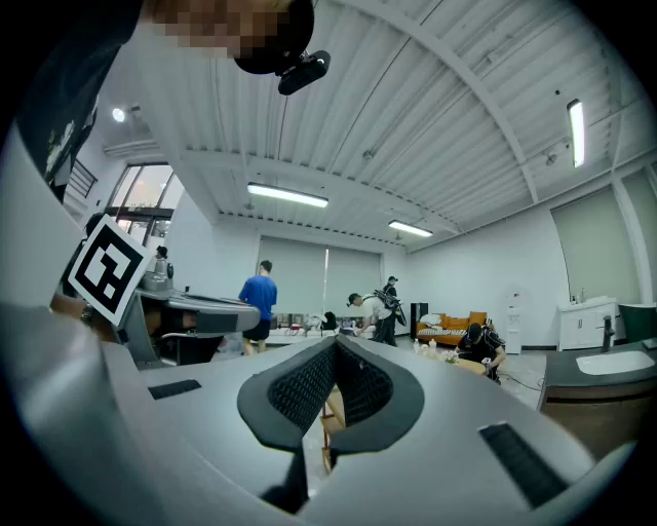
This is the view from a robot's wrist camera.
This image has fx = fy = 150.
the point at (352, 181) depth estimate: 2.1 m
the point at (457, 177) distance to camera: 1.8 m
distance camera to the point at (315, 207): 2.9 m
the point at (346, 205) rearward offset from the point at (455, 158): 1.3 m
the point at (382, 153) camera depth: 1.6 m
the point at (401, 140) depth: 1.4 m
